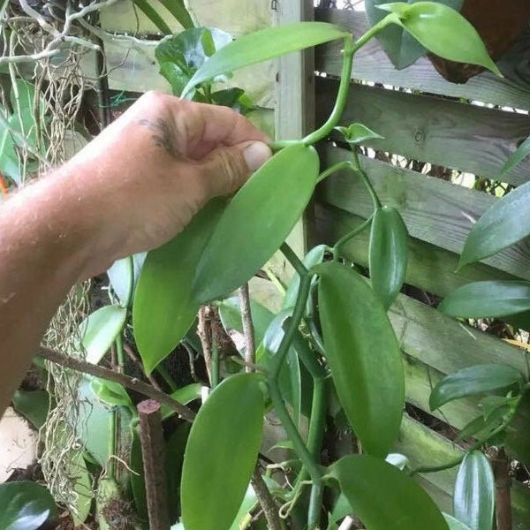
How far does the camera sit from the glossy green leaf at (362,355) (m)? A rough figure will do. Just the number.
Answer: 0.91
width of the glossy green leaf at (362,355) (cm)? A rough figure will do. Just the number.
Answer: 6
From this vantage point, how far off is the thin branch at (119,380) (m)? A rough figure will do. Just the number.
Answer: 1.07
